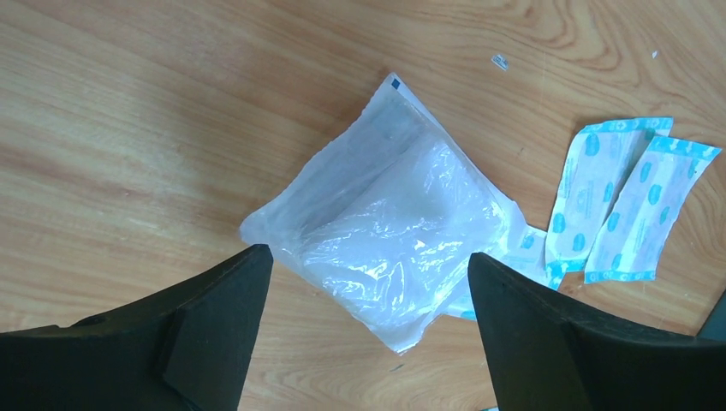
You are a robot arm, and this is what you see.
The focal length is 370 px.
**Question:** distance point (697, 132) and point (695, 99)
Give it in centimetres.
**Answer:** 2.1 centimetres.

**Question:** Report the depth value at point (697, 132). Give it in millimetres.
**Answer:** 201 millimetres.

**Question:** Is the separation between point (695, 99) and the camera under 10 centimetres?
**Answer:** No.

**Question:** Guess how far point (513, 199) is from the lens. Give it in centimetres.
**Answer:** 18.5 centimetres.

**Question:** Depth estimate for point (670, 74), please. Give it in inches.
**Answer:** 7.1 inches.

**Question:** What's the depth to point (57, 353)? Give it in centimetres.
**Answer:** 4.9 centimetres.

